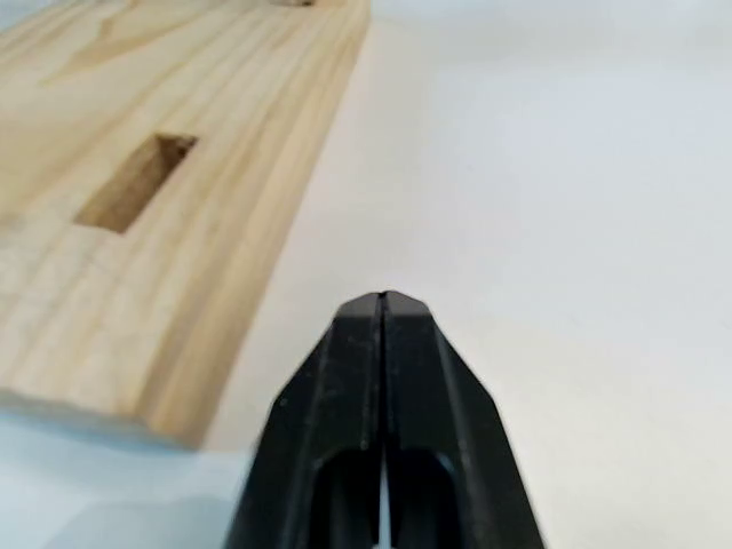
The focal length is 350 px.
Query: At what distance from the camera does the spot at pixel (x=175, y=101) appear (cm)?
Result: 12.0 centimetres
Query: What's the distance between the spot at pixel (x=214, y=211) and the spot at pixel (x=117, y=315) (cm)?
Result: 3.4 centimetres
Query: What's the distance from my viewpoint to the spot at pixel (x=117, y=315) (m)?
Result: 0.071 metres
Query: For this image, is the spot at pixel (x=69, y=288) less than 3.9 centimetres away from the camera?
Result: no
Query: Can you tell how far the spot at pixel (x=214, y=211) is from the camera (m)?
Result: 0.091 metres
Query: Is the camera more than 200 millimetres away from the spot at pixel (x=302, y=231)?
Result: no
